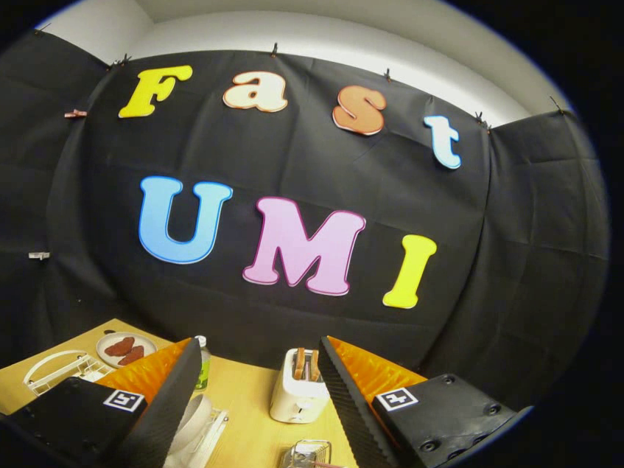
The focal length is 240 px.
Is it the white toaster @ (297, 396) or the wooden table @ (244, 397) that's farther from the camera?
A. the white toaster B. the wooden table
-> B.
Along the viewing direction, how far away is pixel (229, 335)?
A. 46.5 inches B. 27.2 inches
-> B.
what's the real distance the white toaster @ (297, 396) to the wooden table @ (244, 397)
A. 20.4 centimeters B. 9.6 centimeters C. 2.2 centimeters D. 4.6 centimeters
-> A.
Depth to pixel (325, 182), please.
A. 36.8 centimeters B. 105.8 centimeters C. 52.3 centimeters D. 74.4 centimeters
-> D.
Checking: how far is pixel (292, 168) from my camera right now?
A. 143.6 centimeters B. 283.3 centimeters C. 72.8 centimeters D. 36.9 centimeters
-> C.
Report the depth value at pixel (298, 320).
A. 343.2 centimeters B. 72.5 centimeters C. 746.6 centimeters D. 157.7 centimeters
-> B.
